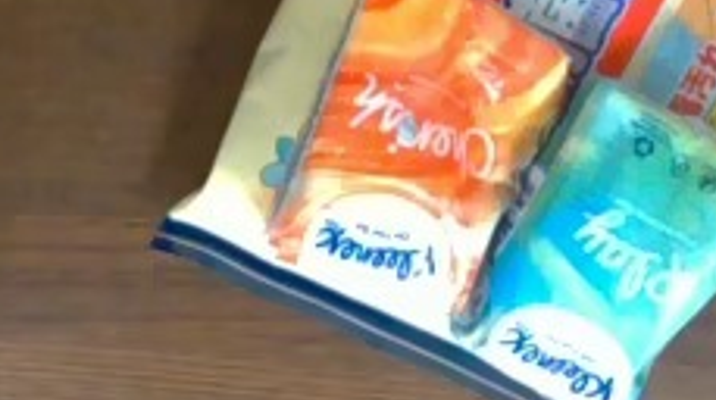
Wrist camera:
Q1. Is the packet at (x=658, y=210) under 3 centimeters wide? Answer yes or no.
A1. No

Q2. Centring the packet horizontally in the frame: does it need to travel right or left?
A2. Left

